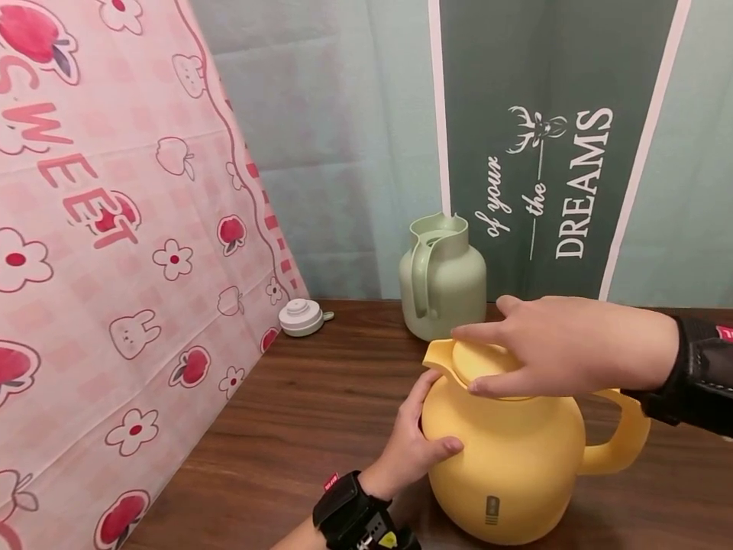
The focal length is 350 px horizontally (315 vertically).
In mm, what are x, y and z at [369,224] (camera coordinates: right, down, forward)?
(8, -112, 704)

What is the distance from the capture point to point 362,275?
0.804 meters

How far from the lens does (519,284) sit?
27.20 inches

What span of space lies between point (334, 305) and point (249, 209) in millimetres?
290

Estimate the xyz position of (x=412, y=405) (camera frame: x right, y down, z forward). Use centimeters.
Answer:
(4.8, 15.2, 36.6)

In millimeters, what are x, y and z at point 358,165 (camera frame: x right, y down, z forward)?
(-14, -213, 624)

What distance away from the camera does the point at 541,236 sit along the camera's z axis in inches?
24.89

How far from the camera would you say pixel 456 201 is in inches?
25.70

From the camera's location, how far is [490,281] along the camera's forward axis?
0.716 meters

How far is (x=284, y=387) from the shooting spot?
0.634 m

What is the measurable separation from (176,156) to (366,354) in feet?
1.524

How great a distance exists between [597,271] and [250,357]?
2.284 ft

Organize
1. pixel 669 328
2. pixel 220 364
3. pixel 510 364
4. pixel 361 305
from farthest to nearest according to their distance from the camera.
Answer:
pixel 361 305
pixel 220 364
pixel 510 364
pixel 669 328

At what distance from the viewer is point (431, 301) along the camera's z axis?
577mm

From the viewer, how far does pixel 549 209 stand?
1.970 ft

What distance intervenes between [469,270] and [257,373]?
442 millimetres

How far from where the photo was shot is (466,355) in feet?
0.976

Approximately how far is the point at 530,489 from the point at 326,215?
0.581 metres

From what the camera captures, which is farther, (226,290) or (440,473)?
(226,290)

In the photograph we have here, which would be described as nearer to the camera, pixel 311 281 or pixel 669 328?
pixel 669 328

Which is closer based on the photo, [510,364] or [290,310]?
[510,364]

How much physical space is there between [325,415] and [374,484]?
232 millimetres

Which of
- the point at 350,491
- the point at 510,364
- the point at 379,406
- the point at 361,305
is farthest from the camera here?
the point at 361,305
